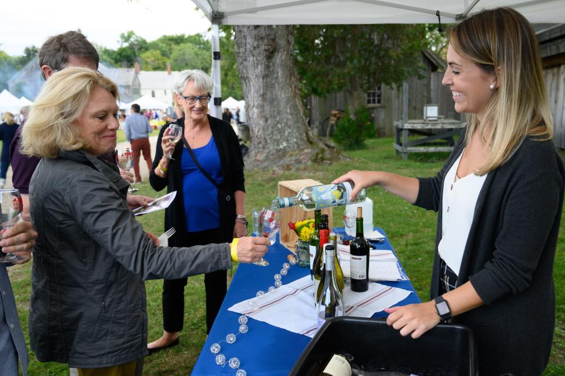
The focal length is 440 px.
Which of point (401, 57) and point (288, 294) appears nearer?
point (288, 294)

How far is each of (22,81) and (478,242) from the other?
4345cm

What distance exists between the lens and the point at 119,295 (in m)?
1.83

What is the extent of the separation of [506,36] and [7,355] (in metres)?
2.21

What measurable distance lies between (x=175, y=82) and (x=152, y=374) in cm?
223

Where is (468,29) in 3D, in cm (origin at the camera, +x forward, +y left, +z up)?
(161, -69, 59)

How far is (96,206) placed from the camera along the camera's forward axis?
1654mm

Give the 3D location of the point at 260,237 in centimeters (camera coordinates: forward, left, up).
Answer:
(199, 10, -22)

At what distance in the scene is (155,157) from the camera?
3.42 meters

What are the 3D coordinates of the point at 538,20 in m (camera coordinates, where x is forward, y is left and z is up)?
(4.24, -2.48, 1.63)

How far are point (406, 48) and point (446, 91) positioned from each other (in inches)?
168

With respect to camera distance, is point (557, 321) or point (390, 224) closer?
point (557, 321)

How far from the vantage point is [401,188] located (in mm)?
2135

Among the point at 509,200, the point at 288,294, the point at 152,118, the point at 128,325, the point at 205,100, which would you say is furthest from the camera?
the point at 152,118

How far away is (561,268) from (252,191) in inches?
212

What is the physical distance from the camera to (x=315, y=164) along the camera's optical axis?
10.1 metres

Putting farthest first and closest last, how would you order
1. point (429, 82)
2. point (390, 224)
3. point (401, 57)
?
1. point (429, 82)
2. point (401, 57)
3. point (390, 224)

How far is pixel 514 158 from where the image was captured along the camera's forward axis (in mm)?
1502

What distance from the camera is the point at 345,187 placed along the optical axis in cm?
204

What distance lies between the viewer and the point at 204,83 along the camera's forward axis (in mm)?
3266

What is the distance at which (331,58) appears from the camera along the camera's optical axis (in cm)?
1620

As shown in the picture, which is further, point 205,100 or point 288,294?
point 205,100

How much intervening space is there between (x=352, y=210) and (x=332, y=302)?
104 cm
